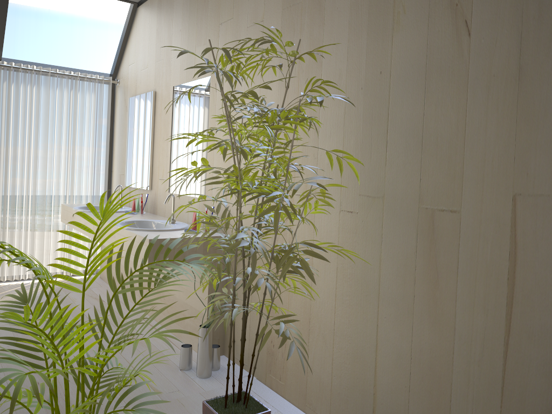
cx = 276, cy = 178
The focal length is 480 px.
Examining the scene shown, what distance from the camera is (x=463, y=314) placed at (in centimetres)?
169

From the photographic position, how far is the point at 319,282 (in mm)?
2329

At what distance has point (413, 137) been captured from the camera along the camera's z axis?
190cm

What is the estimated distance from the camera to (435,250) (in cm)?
179

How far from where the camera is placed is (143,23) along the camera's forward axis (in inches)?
177

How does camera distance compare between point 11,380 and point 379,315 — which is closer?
point 11,380

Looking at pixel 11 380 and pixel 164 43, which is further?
pixel 164 43

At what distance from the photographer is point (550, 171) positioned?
147 centimetres

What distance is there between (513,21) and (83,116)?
14.1 ft

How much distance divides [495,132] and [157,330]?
4.12 feet

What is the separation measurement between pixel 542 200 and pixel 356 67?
1.00 metres

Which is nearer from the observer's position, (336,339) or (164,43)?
(336,339)

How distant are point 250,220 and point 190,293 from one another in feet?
2.44

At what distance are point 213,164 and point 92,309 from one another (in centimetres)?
171

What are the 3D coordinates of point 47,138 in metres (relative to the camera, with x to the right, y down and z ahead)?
(-2.24, -0.39, 4.67)

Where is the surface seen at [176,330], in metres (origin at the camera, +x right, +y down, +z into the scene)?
(-0.28, 0.42, 1.33)

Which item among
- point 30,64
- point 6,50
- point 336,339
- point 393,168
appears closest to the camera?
point 393,168

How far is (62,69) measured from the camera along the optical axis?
4.86 metres

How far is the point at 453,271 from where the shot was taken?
1731mm

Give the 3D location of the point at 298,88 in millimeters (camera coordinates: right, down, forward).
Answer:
(118, -475, 2514)

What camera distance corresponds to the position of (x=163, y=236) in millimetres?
2869

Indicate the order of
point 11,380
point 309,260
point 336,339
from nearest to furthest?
point 11,380
point 336,339
point 309,260

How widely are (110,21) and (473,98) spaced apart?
14.6 metres
